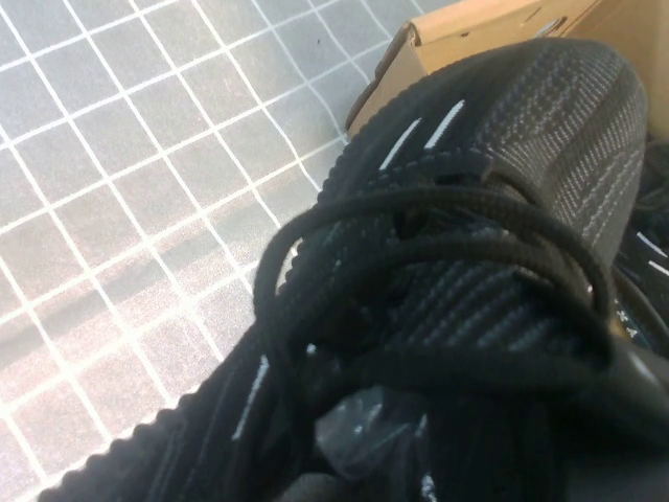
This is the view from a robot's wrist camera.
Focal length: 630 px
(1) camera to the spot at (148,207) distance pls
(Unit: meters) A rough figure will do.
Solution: 0.40
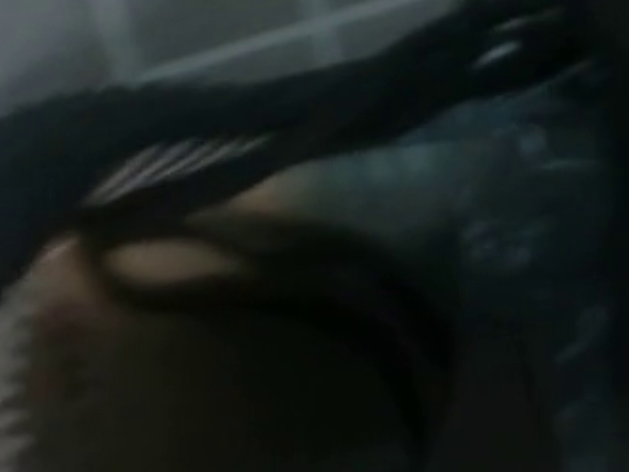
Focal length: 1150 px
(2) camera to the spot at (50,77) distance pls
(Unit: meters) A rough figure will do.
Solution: 0.22
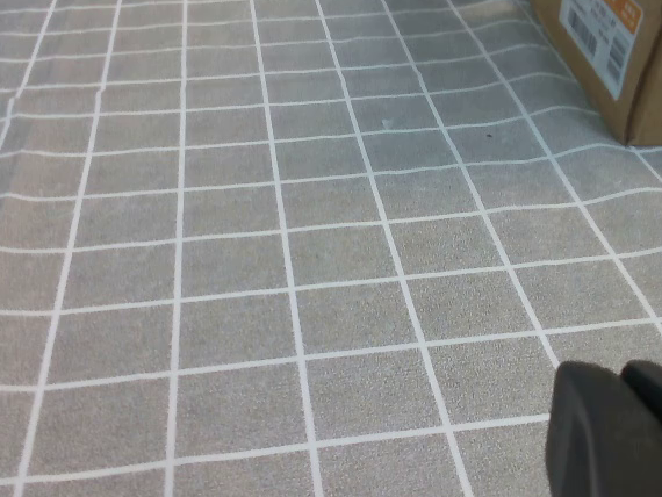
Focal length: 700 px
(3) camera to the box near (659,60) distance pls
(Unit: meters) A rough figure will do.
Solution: 0.35
